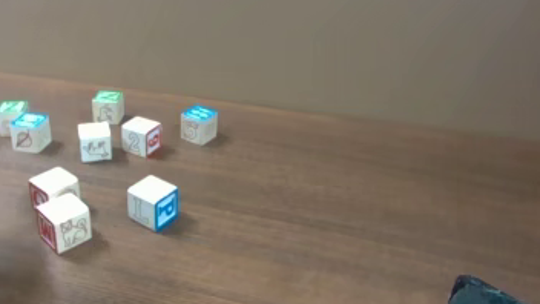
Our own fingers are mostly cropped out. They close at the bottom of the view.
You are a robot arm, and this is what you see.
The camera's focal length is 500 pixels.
[INFO] TCP lateral offset to the blue-faced cube at (x=152, y=194): 5 centimeters left.
[INFO] depth at the blue-faced cube at (x=152, y=194): 40 centimeters.
[INFO] the pale cube at (x=63, y=212) observed depth: 37 centimeters.
[INFO] the pale cube at (x=63, y=212) side relative to gripper (left/right): Left.
